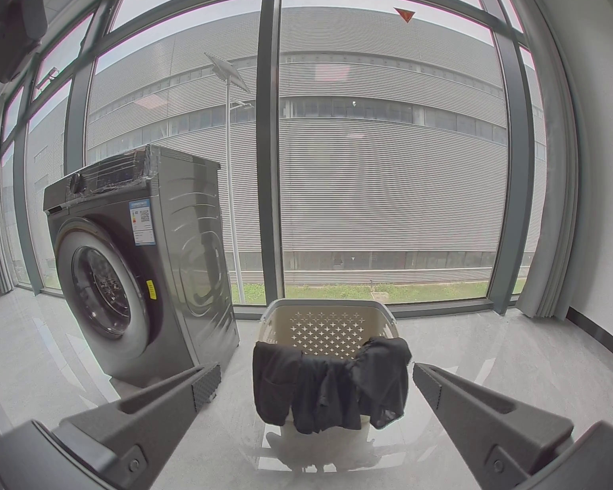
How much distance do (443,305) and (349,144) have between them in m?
1.098

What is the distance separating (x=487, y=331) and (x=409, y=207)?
846 millimetres

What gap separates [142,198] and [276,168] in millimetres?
693

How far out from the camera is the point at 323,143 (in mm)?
964

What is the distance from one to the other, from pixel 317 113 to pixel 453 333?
1343 mm

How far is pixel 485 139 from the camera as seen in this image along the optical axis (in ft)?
2.952

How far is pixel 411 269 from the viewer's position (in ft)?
3.636

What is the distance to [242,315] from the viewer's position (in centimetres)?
112.6

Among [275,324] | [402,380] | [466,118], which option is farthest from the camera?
[466,118]

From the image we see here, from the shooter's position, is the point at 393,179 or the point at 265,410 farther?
the point at 393,179

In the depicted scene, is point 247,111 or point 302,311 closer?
point 302,311

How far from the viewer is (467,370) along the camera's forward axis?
2.120 ft

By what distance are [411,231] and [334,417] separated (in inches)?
38.09

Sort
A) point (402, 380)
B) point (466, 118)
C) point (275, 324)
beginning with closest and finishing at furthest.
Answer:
point (402, 380) → point (275, 324) → point (466, 118)

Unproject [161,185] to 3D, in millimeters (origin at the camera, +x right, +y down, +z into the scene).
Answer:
(-347, -148, 431)

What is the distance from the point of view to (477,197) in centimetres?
98.9

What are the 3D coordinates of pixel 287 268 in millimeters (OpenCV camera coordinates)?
(-104, 131, 1127)

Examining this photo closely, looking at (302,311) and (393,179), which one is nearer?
(302,311)

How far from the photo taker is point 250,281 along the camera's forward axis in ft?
3.737

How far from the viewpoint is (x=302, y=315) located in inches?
26.65

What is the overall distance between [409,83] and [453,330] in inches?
53.37

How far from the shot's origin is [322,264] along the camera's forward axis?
111.6 centimetres

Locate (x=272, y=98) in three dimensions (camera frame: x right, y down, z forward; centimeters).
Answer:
(-15.3, -65.8, 81.5)
